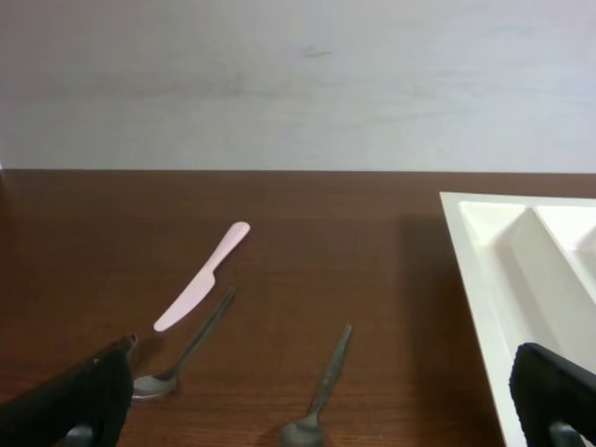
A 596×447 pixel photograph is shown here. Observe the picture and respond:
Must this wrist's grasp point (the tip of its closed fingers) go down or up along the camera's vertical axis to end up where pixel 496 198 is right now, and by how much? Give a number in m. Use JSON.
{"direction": "up", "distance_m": 0.061}

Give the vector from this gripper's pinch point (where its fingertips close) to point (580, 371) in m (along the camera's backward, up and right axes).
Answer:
(0.023, 0.006, 0.048)

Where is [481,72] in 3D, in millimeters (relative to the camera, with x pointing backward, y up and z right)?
(-527, 204, 247)

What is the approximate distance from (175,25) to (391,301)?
0.449 metres

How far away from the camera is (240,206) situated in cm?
52.9

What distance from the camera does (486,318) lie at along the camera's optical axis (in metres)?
0.266

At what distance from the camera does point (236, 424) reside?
26.4 centimetres

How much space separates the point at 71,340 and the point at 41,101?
428 mm

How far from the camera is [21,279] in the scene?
1.361 feet

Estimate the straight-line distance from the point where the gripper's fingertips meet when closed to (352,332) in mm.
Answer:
243

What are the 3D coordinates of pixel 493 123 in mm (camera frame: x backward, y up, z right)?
(-558, 143, 280)

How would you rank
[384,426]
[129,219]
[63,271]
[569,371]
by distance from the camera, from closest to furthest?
[569,371]
[384,426]
[63,271]
[129,219]

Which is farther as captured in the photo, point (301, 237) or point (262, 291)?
point (301, 237)

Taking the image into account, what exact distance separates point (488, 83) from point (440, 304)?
1.140 feet

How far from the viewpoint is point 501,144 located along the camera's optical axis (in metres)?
0.572

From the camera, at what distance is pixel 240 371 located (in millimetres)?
301

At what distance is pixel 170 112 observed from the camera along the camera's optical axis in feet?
1.954

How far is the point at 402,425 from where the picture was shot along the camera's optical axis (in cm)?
25.5

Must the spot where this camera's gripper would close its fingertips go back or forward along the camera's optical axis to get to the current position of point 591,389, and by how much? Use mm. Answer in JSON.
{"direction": "back", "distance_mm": 29}

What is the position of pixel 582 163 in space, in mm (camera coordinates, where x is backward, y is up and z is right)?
(-571, 90, 426)

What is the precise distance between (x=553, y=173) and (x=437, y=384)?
0.454m

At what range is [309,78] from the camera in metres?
0.554

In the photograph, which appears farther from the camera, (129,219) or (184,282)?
(129,219)

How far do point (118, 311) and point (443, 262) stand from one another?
312 mm

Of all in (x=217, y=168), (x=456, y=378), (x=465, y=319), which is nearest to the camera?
(x=456, y=378)

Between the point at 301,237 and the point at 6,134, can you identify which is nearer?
the point at 301,237

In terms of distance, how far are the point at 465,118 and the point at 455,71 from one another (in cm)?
6.8
